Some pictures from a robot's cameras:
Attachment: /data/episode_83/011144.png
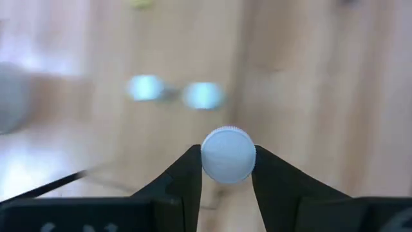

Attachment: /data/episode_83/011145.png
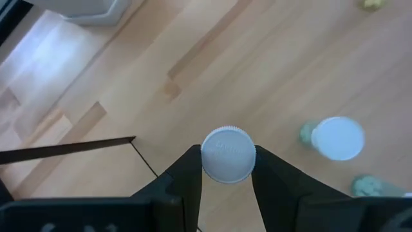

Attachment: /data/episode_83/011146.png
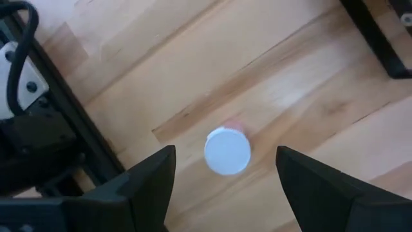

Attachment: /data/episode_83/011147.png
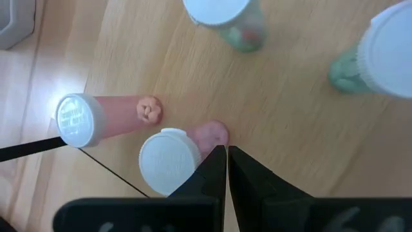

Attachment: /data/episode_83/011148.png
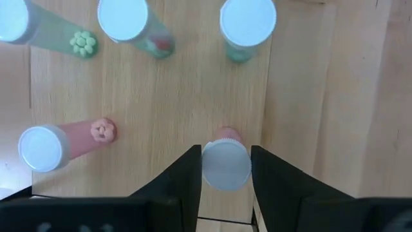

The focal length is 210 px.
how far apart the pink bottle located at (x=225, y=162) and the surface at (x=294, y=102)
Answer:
roughly 0.126m
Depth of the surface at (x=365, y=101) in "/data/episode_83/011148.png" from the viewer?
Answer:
roughly 0.196m
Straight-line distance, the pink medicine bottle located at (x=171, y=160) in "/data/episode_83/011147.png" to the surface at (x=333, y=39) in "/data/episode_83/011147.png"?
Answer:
roughly 0.106m
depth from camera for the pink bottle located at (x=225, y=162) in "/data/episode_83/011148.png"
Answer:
roughly 0.108m
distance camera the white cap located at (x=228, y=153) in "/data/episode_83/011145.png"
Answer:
roughly 0.096m
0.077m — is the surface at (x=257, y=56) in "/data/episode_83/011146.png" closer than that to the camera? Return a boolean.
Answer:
false
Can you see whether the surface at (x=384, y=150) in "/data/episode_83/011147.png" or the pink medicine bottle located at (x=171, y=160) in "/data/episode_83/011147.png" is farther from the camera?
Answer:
the surface at (x=384, y=150) in "/data/episode_83/011147.png"
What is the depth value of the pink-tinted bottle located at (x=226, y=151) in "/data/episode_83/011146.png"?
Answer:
roughly 0.119m
